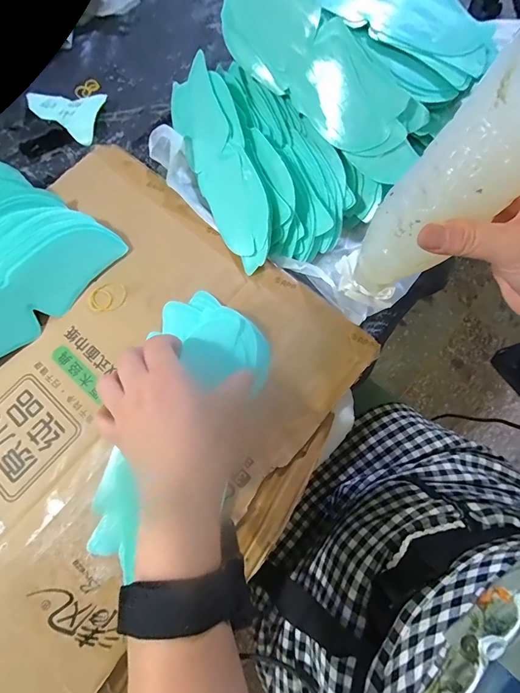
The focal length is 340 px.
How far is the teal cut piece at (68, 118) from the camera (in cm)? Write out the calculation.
Endpoints: (26, 98), (106, 99)
True size: about 10.4 cm
Size in the image = sqrt((106 - 26)^2 + (99 - 98)^2) = 80 px
Distance from the camera = focal length * true size / size in the image = 340 * 10.4 / 80 = 44.2 cm
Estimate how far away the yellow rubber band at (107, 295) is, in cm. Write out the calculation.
Endpoints: (87, 298), (126, 298)
True size: about 4.0 cm
Size in the image = 126 - 87 = 39 px
Distance from the camera = focal length * true size / size in the image = 340 * 4.0 / 39 = 34.9 cm
